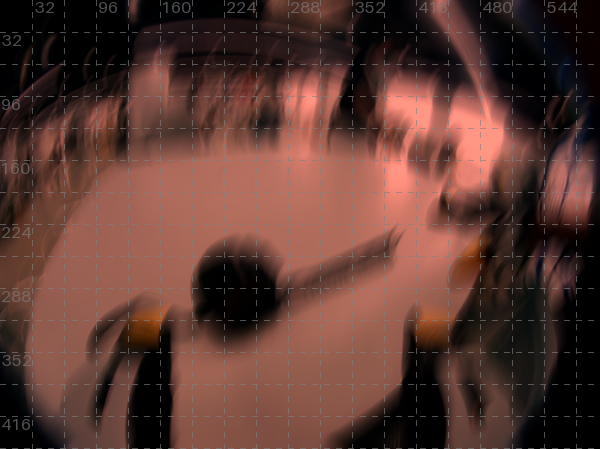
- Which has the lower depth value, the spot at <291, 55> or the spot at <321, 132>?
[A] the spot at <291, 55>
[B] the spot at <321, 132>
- A
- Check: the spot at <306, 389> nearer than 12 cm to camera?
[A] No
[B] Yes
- A
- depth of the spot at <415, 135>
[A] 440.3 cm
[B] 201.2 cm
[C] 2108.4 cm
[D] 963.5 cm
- A
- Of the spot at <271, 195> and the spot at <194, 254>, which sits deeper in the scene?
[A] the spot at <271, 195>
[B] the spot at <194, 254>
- A
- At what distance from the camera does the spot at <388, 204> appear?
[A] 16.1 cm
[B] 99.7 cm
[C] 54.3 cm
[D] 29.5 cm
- C
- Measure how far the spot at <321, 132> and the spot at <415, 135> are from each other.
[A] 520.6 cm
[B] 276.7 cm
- B
